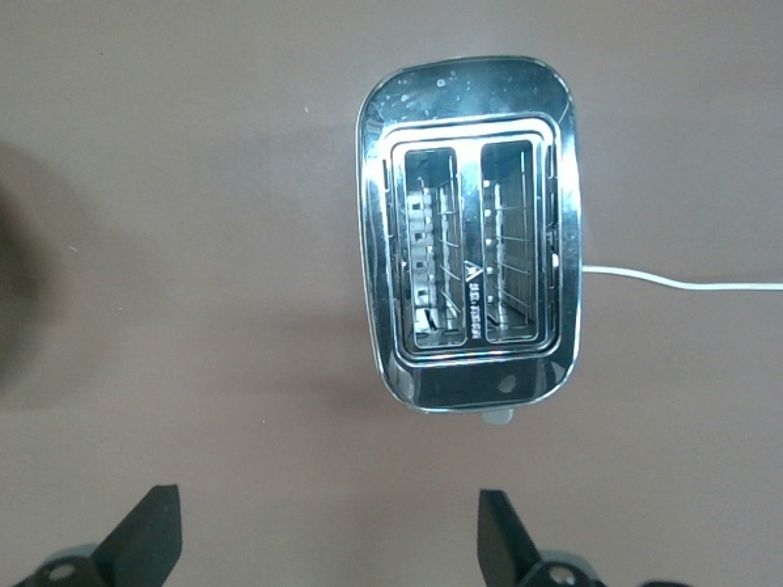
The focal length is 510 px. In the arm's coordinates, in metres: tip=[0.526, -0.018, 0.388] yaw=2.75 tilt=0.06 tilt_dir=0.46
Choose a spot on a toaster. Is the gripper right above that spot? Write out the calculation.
Toaster: at (469, 236)
Spot straight below the gripper: (368, 311)
Offset right in the image: about 0.080 m
Offset up in the image: about 0.082 m
Image right, in the arm's axes = (cos(yaw), sin(yaw)) = (cos(2.75), sin(2.75)) = (-0.924, 0.382)
Image up, in the arm's axes = (-sin(yaw), cos(yaw)) = (-0.382, -0.924)
Move = offset right * image right + offset up * image up = 0.080 * (-0.924, 0.382) + 0.082 * (-0.382, -0.924) = (-0.105, -0.045) m
New position = tip + move = (0.526, -0.018) + (-0.105, -0.045) = (0.421, -0.063) m
Length of the move = sqrt((-0.105)^2 + (-0.045)^2) = 0.114 m
Lined up (within 0.02 m)? 0.114 >= 0.02, so no
